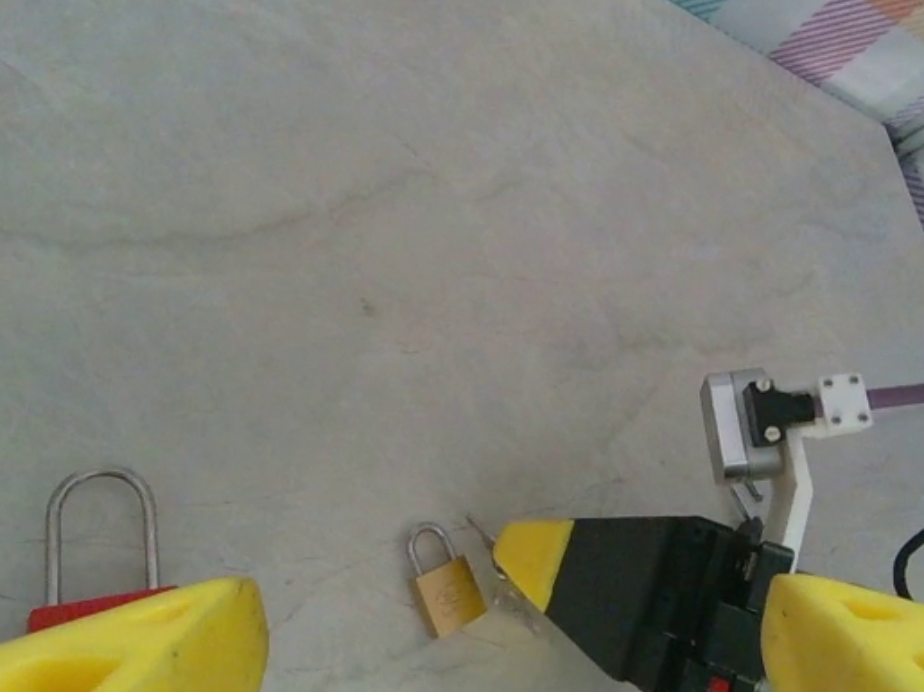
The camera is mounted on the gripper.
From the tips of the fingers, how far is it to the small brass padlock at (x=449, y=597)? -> 19.2 cm
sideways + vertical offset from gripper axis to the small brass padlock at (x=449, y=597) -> 2.3 cm to the left / 13.5 cm down
